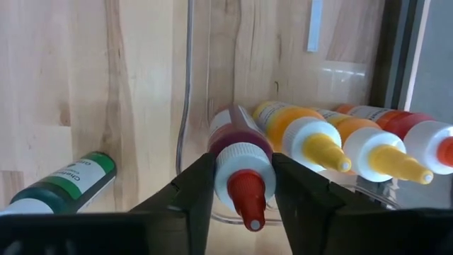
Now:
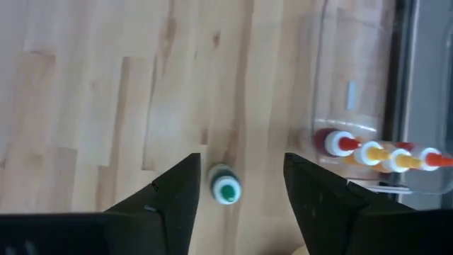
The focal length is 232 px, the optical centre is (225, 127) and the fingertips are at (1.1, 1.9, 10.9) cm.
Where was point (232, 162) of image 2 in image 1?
[116, 150]
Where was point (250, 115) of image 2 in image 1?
[135, 73]
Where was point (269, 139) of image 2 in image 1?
[172, 112]
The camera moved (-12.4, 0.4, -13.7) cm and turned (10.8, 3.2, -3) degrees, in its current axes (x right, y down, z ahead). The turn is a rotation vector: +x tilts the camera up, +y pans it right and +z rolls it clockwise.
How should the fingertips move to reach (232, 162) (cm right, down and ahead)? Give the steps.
In image 1: (116, 150)
Lens distortion: small
Corrected for the turn = (116, 150) rotated by (-10.8, -3.2, 3) degrees = (93, 190)
Parallax in x = 93 - 232 = -139 px
Pixels from centre = 93 - 225 = -132 px
Depth = (focal length * move right - pixels from centre * move ahead) / parallax = (232 * (-12.4) - (-132) * (-13.7)) / (-139) = (-2876.8 - 1808.4) / (-139) = -4685.2 / (-139) = 33.7 cm
Right of the camera = (x - centre x) * depth / focal length = (232 - 225) * 33.7 / 232 = 1.0 cm
Down from the camera = (y - centre y) * depth / focal length = (162 - 127) * 33.7 / 232 = 5.1 cm
From the fingertips = (right, down, depth) - fingertips = (1.0, 5.1, 33.7) - (1.1, 1.9, 10.9) = (-0.1, 3.2, 22.8) cm
Between the fingers? no
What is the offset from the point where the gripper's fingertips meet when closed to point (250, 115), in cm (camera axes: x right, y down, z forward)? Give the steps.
In image 1: (135, 73)
Lens distortion: small
Corrected for the turn = (135, 73) rotated by (-10.8, -3.2, 3) degrees = (124, 112)
Parallax in x = 124 - 250 = -126 px
Pixels from centre = 124 - 225 = -101 px
Depth = (focal length * move right - pixels from centre * move ahead) / parallax = (232 * (-12.4) - (-101) * (-13.7)) / (-126) = (-2876.8 - 1383.7) / (-126) = -4260.5 / (-126) = 33.8 cm
Right of the camera = (x - centre x) * depth / focal length = (250 - 225) * 33.8 / 232 = 3.6 cm
Down from the camera = (y - centre y) * depth / focal length = (115 - 127) * 33.8 / 232 = -1.7 cm
From the fingertips = (right, down, depth) - fingertips = (3.6, -1.7, 33.8) - (1.1, 1.9, 10.9) = (2.5, -3.6, 22.9) cm
Between the fingers? no
